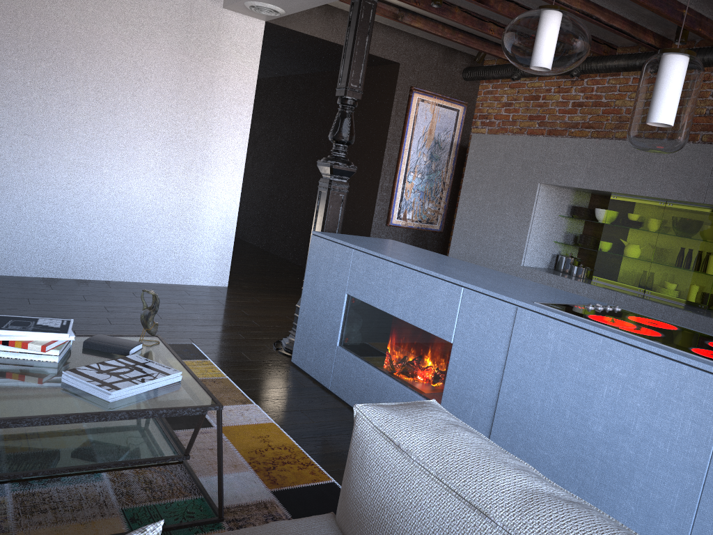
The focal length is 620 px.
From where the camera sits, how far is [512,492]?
1.19 m

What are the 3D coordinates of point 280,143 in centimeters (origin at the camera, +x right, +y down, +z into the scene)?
(-104, -176, 848)

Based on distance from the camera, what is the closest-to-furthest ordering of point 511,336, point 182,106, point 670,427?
point 670,427 < point 511,336 < point 182,106

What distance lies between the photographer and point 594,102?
564 cm

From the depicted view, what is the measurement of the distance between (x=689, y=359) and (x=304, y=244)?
20.3ft

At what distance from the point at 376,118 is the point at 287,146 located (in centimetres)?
207

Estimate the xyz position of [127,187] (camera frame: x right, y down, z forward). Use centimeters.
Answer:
(-190, -70, 514)

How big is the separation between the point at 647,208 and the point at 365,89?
3335 millimetres

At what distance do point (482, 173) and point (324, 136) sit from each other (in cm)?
243

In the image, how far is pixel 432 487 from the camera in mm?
1246

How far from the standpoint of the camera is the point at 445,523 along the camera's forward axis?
117 cm

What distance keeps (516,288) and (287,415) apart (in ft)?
4.14

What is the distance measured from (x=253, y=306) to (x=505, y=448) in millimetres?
3185

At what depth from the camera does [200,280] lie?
5.65 meters

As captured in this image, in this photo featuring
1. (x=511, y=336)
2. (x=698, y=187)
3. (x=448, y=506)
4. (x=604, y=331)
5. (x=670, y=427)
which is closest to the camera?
(x=448, y=506)

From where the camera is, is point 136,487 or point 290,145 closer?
point 136,487

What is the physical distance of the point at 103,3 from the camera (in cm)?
476

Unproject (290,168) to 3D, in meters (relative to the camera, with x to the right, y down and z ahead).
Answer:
(-0.87, -1.37, 8.19)

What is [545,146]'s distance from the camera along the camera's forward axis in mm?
5189

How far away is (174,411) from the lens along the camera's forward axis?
189 cm

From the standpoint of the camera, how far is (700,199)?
4092 mm
